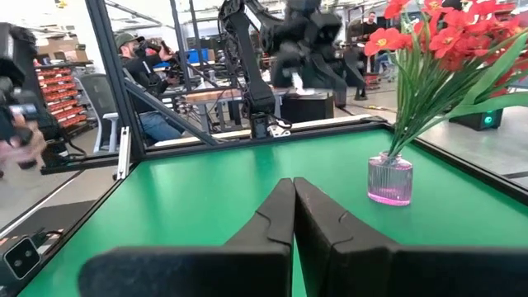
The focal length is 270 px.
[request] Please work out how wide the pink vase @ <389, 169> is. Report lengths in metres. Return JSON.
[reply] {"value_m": 0.066}
